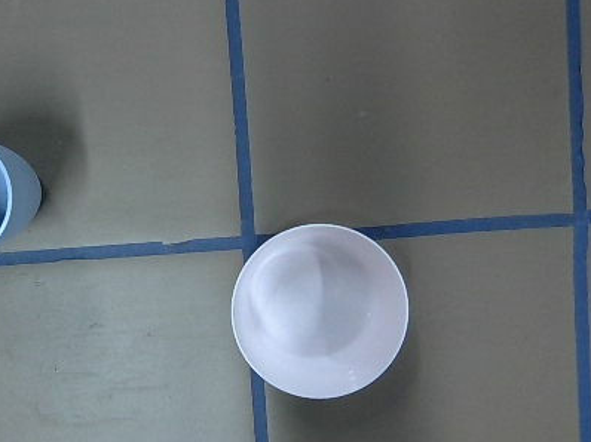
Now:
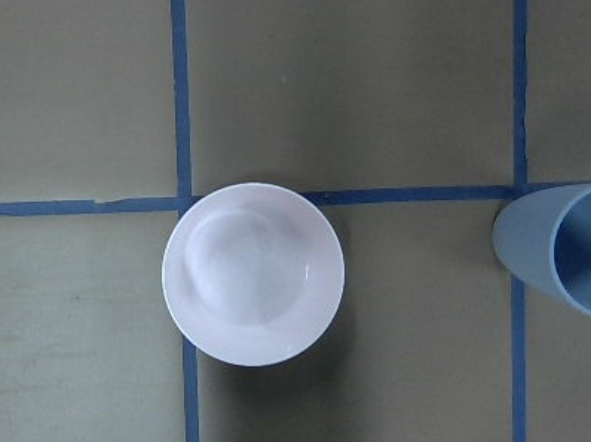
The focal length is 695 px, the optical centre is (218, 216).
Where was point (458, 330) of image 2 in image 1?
[522, 356]
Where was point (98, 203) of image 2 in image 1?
[166, 245]
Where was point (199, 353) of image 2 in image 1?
[267, 386]
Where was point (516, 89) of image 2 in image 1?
[572, 118]
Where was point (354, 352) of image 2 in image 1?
[418, 380]
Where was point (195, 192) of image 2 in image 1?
[258, 230]
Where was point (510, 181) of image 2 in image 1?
[569, 209]
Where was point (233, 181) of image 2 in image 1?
[296, 221]
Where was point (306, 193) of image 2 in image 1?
[367, 228]
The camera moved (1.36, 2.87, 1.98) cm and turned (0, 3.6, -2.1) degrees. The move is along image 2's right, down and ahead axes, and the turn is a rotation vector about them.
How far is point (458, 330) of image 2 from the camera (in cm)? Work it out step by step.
In image 1: (522, 356)
Lens distortion: small
Corrected for the turn = (522, 356) rotated by (0, -3.6, 2.1) degrees = (466, 363)
Shift in y = 363 - 330 = 33 px
Pixels from centre = 363 - 216 = 147 px
Depth = (focal length × move down - pixels from centre × move ahead) / shift = (695 × 2.87 - 147 × 1.98) / 33 = (1994.65 - 291.06) / 33 = 1703.59 / 33 = 51.6 cm
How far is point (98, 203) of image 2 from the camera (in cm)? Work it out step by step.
In image 1: (166, 245)
Lens distortion: small
Corrected for the turn = (166, 245) rotated by (0, -3.6, 2.1) degrees = (121, 242)
Shift in y = 242 - 203 = 39 px
Pixels from centre = 242 - 216 = 26 px
Depth = (focal length × move down - pixels from centre × move ahead) / shift = (695 × 2.87 - 26 × 1.98) / 39 = (1994.65 - 51.48) / 39 = 1943.17 / 39 = 49.8 cm
